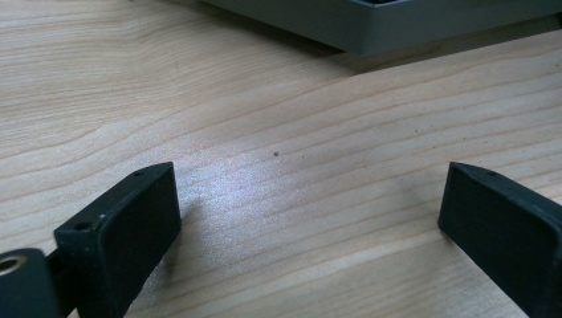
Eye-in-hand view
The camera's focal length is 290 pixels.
Which is closer: point [27, 101], point [497, 269]? point [497, 269]
From where this photo was taken, how far away is point [288, 278] (mm)? No need to be exact. Write numbers in words. one hundred fifteen millimetres
how far away is point [51, 41] from the camera in this shot
(Unit: mm) No need to be exact. Write numbers in words. one hundred sixty-two millimetres
What is the direct line distance between point [288, 278] and point [51, 41] (mm)? No need to be exact. Write numbers in words. one hundred eighty-two millimetres
Okay, point [414, 84] versus point [386, 190]: which one's closer to the camera? point [386, 190]
Could you estimate how far point [39, 141] is from the camera (mm)? No need to be exact. Write numbers in words. one hundred thirty-three millimetres
